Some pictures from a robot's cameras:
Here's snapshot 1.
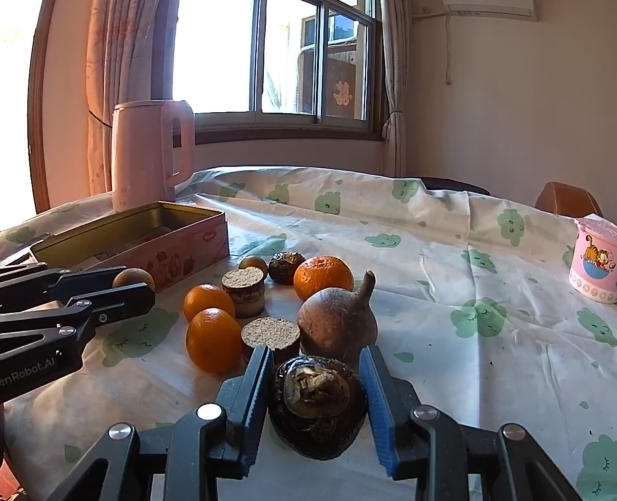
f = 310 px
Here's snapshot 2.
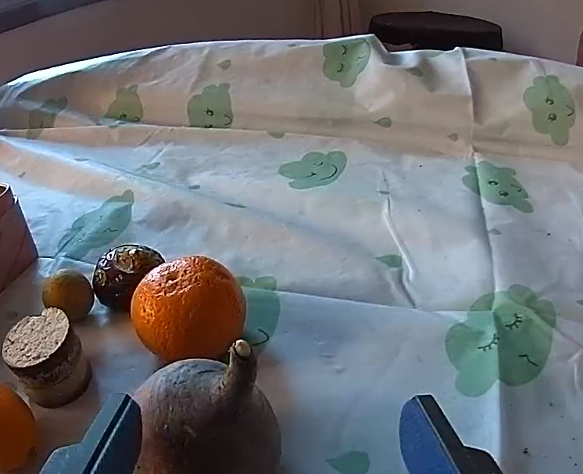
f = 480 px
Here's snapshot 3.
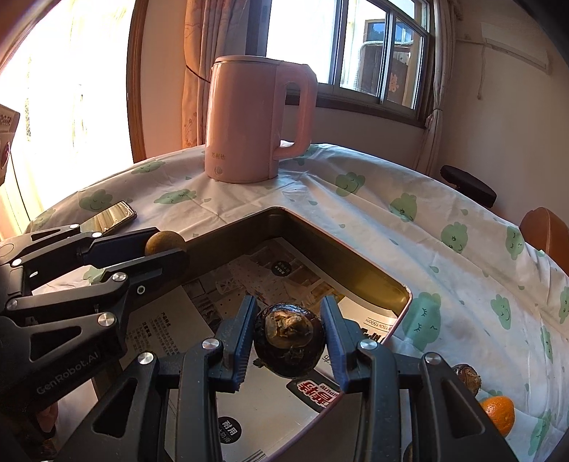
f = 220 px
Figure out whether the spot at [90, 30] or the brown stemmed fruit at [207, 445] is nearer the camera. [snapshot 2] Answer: The brown stemmed fruit at [207, 445]
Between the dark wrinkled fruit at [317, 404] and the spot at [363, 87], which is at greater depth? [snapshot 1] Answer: The spot at [363, 87]
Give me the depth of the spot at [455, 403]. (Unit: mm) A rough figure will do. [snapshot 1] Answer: Around 139 millimetres
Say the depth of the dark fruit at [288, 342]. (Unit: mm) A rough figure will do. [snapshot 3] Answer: Around 90 millimetres
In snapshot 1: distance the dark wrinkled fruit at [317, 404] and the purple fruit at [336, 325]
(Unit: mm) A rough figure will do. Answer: Around 71 millimetres
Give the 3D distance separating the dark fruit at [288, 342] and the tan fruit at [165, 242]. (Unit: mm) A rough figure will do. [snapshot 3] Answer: Around 90 millimetres
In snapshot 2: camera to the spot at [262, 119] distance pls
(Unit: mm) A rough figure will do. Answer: Around 391 millimetres
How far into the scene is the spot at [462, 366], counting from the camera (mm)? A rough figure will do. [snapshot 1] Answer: Around 166 millimetres
